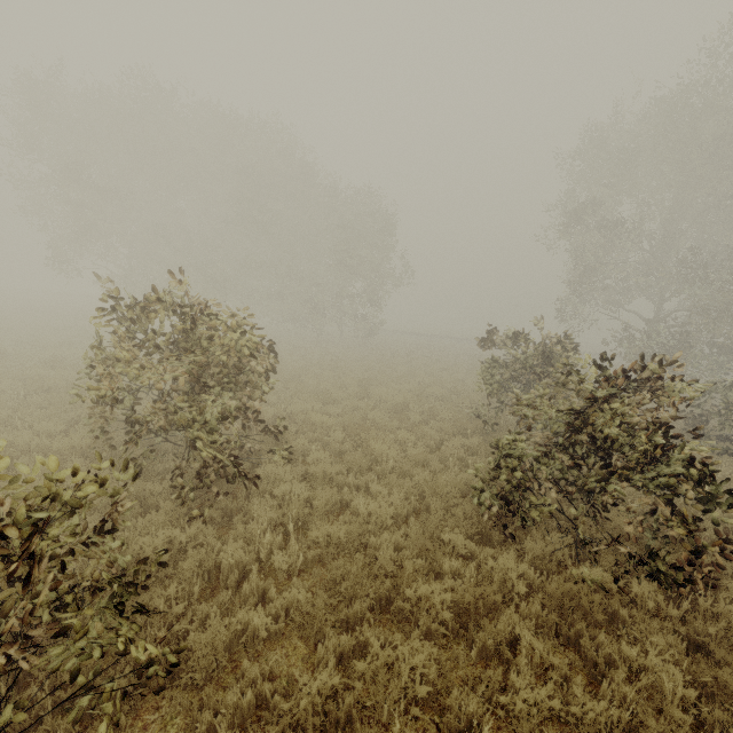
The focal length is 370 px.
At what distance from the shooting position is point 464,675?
3.78 m

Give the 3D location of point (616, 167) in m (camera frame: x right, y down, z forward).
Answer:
(14.81, -11.76, 21.69)

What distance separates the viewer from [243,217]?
2514 centimetres

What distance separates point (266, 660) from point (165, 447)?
554 centimetres

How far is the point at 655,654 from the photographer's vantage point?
397 centimetres

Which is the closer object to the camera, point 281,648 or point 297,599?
point 281,648

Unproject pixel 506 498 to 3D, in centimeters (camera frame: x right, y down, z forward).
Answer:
(228, 215, 596)

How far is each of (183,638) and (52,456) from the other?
8.96 ft

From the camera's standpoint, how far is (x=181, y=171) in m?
27.1

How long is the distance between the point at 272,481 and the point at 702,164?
958 inches

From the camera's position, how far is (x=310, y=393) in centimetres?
1335

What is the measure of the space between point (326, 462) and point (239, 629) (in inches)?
159

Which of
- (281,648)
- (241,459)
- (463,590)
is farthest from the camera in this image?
(241,459)

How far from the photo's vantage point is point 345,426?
970 cm

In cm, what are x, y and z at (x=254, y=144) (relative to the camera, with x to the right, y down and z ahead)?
(-848, -1684, 2784)

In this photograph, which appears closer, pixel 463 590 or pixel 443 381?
pixel 463 590

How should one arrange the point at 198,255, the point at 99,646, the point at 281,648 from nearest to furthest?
the point at 99,646 → the point at 281,648 → the point at 198,255

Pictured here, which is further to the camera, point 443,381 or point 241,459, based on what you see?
point 443,381

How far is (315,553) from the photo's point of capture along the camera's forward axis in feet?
17.2

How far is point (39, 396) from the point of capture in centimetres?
947

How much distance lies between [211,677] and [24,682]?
5.62 ft

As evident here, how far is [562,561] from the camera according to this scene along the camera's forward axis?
19.1 feet

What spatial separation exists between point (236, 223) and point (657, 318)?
28.0 m
